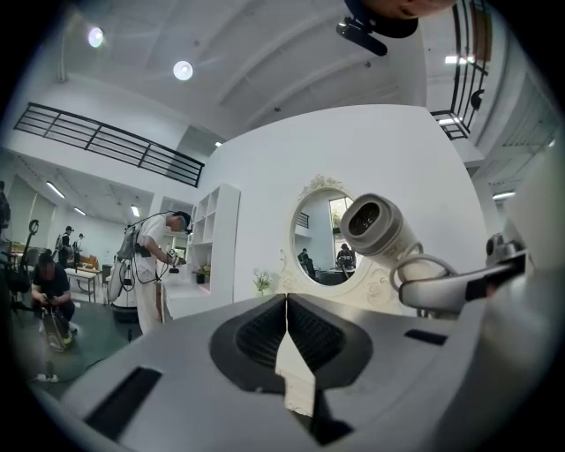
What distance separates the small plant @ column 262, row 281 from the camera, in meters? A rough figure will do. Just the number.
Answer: 0.84
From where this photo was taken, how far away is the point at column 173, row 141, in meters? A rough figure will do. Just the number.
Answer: 2.93
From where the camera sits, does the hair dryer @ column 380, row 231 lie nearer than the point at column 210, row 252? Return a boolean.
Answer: true
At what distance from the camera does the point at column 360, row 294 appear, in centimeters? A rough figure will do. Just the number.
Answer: 54
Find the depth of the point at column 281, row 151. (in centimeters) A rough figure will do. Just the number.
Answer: 116
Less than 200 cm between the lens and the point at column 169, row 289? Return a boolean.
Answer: true
